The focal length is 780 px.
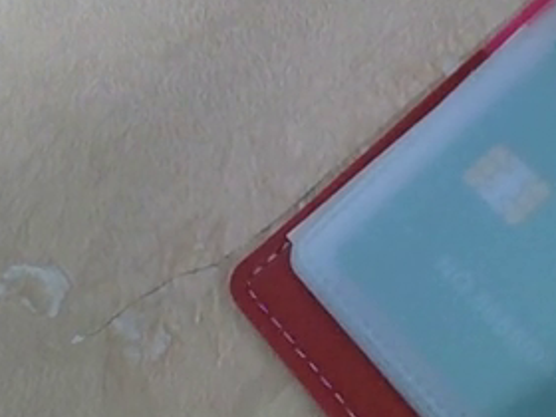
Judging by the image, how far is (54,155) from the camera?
145 millimetres

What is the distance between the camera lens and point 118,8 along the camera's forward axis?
148 mm

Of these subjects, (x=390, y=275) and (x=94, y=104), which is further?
(x=94, y=104)

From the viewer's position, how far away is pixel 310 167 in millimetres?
133

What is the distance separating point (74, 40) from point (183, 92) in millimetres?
26

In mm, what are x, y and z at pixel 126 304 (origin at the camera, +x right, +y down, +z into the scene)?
(-26, 17, 136)

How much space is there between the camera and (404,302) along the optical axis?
0.116 m

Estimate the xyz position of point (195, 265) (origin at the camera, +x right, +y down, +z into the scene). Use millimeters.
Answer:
(-14, 9, 134)

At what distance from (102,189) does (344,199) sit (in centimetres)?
4.7

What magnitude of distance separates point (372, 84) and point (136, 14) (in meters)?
0.048

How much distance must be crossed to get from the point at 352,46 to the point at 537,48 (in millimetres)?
32

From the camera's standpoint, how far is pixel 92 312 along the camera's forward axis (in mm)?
137

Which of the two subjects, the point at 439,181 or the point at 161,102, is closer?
the point at 439,181

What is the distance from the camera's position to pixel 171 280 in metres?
0.135

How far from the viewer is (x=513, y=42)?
12.2cm

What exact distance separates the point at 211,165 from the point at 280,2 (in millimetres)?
33

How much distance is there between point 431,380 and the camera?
0.113m

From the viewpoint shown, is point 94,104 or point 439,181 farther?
point 94,104

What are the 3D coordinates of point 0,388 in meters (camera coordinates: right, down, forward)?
(-0.049, 0.032, 0.138)

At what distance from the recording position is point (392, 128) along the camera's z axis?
131 millimetres

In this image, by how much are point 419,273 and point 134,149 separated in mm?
57
